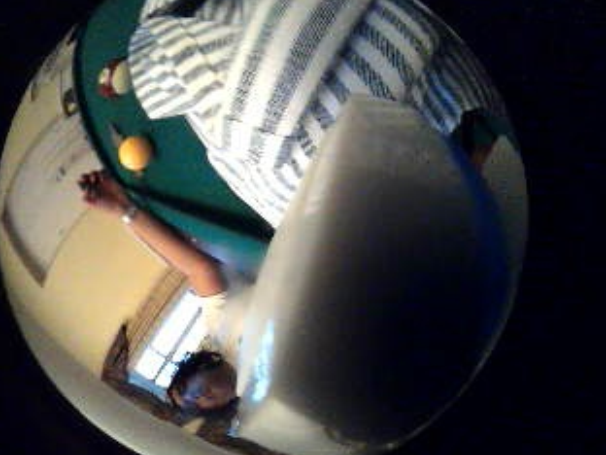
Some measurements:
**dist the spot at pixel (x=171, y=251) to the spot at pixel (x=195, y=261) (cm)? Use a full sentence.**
Measured in 3D, the distance from the spot at pixel (x=171, y=251) to the spot at pixel (x=195, y=261) is 6.9cm.

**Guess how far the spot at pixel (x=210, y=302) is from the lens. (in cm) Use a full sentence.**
The spot at pixel (x=210, y=302) appears at a camera distance of 37.8cm.

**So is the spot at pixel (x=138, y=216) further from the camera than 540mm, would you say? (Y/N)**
N

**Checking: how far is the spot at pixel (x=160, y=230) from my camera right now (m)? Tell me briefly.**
The depth of the spot at pixel (x=160, y=230) is 0.270m.

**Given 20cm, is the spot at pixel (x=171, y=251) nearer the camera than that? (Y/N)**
N

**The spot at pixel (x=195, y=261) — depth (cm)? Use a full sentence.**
The distance from the camera to the spot at pixel (x=195, y=261) is 33.5cm.

